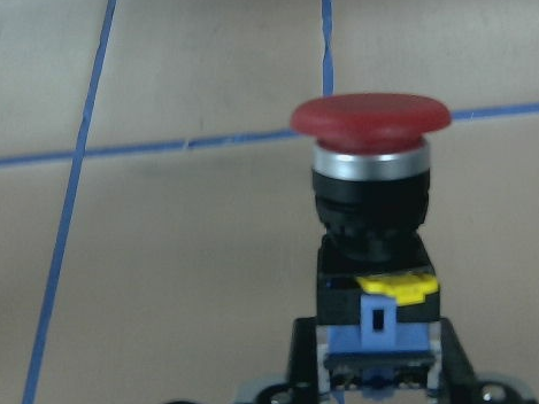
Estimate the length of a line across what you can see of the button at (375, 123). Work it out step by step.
Physical size ≈ 3.8 cm
Edges: (290, 123), (449, 123)
Apparent size = 449 − 290 = 159 px
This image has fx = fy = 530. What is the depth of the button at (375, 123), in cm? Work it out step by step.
Depth = focal length × physical size / apparent size = 530 × 3.8 / 159 = 12.7 cm
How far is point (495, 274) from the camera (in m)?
0.394
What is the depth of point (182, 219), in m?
0.457
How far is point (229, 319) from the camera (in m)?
0.411
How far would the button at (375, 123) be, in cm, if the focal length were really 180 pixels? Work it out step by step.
Depth = focal length × physical size / apparent size = 180 × 3.8 / 159 = 4.3 cm
